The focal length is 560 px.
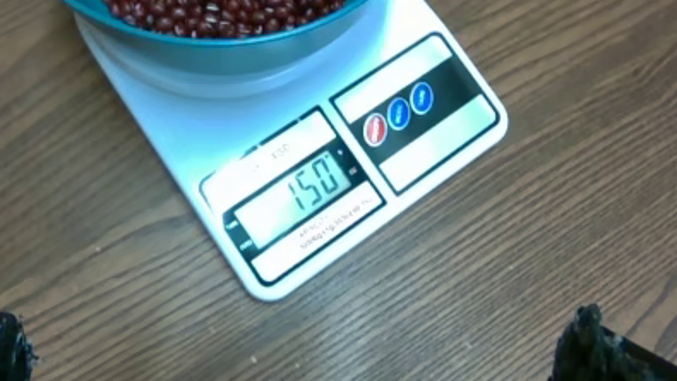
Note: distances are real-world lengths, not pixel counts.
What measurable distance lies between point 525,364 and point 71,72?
26.1 centimetres

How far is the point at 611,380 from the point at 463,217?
0.634 feet

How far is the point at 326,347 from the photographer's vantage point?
25.7cm

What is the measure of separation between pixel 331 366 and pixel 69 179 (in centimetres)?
15.1

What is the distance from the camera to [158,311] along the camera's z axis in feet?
0.822

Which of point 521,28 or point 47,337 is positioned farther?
point 521,28

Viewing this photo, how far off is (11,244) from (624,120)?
31.4 centimetres

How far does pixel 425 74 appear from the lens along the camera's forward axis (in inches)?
10.72

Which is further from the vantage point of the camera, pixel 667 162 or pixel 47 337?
pixel 667 162

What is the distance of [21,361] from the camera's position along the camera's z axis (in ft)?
0.309

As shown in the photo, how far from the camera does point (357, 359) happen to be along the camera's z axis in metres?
0.257

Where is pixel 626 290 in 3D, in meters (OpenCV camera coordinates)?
(0.138, 0.048, 0.281)

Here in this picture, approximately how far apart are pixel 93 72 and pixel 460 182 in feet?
0.635

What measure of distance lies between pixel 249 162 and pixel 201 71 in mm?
55

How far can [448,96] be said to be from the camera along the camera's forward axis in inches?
10.75

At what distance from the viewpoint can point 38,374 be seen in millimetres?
238

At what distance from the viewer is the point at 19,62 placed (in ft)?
0.882

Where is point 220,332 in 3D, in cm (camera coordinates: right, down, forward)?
(-5.3, 6.3, 25.2)

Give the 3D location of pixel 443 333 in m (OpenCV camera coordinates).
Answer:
(0.048, 0.065, 0.265)

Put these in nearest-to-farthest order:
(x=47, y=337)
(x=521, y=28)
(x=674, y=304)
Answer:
(x=47, y=337) → (x=674, y=304) → (x=521, y=28)

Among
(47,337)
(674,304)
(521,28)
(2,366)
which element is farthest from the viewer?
(521,28)

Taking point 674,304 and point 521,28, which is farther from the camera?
point 521,28

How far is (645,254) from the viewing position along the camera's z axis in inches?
11.27
